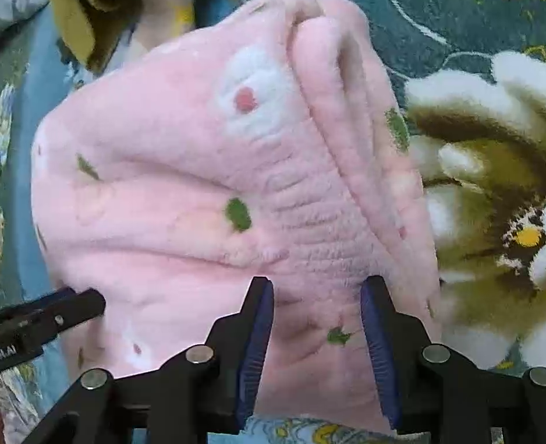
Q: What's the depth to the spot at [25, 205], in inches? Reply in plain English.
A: The camera is separated from the spot at [25, 205] by 19.1 inches.
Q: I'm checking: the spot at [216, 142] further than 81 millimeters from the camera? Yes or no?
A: yes
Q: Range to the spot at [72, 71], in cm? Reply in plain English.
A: The spot at [72, 71] lies at roughly 40.4 centimeters from the camera.
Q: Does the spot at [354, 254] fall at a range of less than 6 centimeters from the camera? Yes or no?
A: no
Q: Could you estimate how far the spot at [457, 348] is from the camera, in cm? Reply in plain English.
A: The z-distance from the camera to the spot at [457, 348] is 15.3 centimeters.
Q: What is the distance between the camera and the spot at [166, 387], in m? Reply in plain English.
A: In this image, the depth of the spot at [166, 387] is roughly 0.070 meters.
